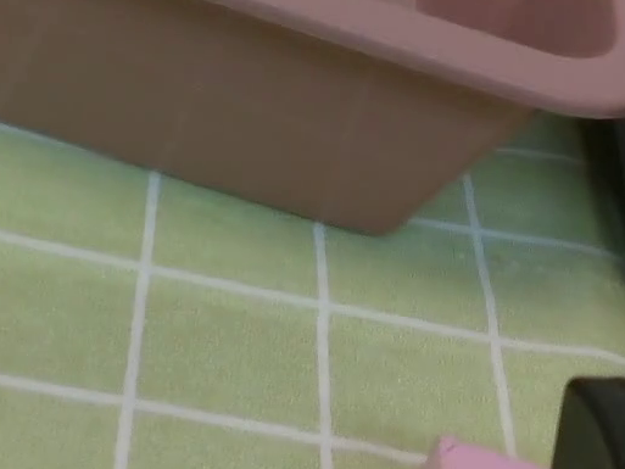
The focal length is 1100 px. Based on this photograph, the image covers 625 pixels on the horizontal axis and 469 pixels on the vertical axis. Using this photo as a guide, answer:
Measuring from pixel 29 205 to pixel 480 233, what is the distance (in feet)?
0.43

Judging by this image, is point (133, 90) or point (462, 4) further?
point (462, 4)

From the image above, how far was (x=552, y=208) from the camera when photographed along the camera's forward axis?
1.128 feet

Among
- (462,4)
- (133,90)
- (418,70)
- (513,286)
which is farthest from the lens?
(462,4)

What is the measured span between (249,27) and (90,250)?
0.07 metres

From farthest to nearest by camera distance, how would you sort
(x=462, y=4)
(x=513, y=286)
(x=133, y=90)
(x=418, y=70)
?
(x=462, y=4), (x=513, y=286), (x=133, y=90), (x=418, y=70)

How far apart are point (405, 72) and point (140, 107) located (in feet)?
0.23

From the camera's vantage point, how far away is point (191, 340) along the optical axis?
0.26 meters

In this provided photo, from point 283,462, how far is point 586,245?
0.433 ft

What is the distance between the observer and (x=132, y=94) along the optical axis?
0.27 metres

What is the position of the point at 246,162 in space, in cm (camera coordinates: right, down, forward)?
(-1.7, -1.9, 28.3)

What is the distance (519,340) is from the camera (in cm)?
30.2

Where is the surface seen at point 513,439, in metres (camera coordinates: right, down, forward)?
(0.049, 0.050, 0.278)

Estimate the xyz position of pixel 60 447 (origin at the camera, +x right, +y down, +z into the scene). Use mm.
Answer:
(-54, 46, 234)

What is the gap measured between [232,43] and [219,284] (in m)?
0.07

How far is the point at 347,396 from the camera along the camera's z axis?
0.27 m

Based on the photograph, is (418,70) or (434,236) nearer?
(418,70)

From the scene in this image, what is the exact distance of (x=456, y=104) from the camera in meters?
0.25

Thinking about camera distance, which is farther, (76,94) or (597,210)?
(597,210)

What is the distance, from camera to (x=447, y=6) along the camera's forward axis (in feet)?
1.22

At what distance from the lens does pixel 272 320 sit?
0.28 meters

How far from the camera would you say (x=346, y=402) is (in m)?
0.27

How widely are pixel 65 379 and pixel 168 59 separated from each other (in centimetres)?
7.7
